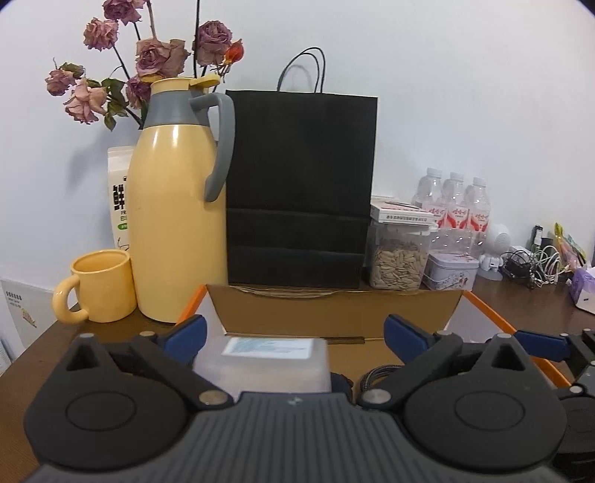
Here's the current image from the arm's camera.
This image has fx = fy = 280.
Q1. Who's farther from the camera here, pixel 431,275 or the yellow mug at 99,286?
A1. pixel 431,275

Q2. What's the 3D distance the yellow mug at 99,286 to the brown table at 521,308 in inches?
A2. 28.0

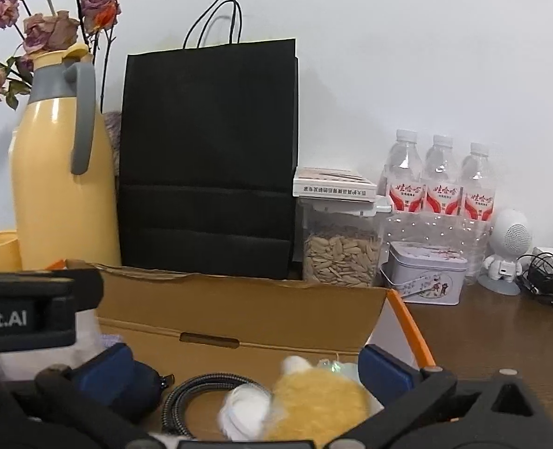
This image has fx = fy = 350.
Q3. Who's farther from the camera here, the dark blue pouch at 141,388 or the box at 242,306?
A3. box

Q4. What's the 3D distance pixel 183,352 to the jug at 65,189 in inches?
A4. 8.9

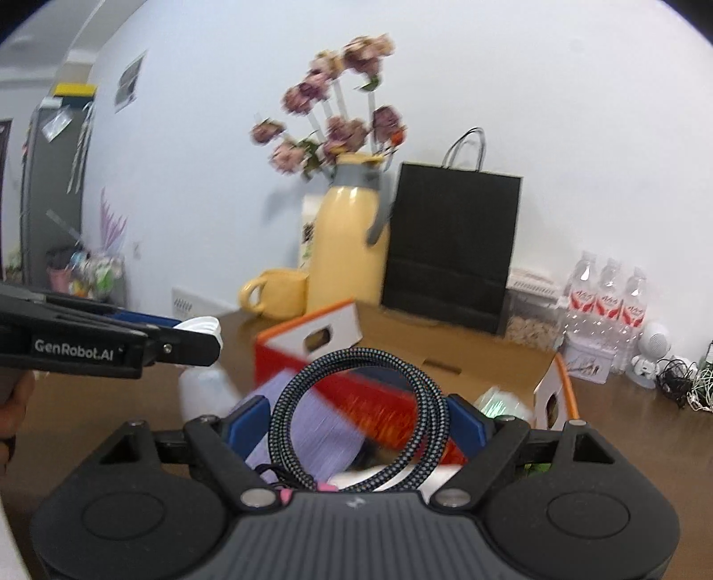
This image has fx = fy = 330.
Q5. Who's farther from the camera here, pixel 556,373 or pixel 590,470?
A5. pixel 556,373

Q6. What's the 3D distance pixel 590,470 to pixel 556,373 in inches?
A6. 14.9

